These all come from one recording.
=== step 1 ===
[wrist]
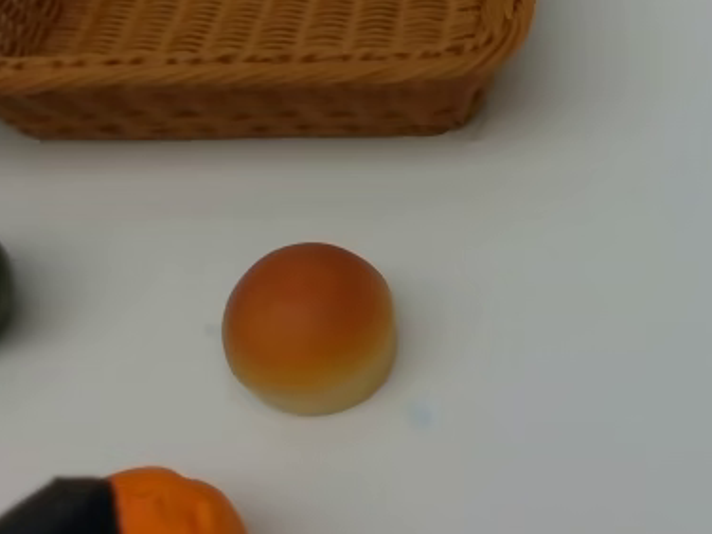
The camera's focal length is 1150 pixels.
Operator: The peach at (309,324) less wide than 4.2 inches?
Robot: Yes.
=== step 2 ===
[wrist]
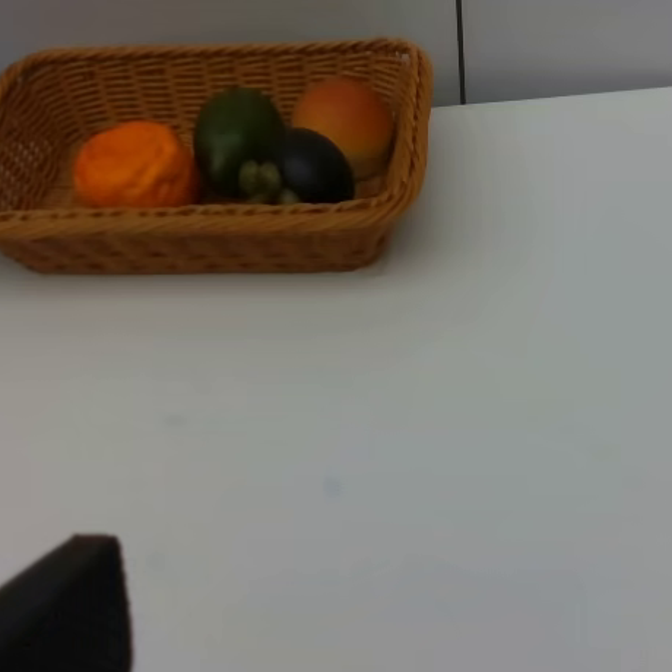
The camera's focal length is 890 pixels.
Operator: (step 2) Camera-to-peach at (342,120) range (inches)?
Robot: 22.5 inches.
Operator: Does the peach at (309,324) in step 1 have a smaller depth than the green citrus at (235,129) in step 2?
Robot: Yes.
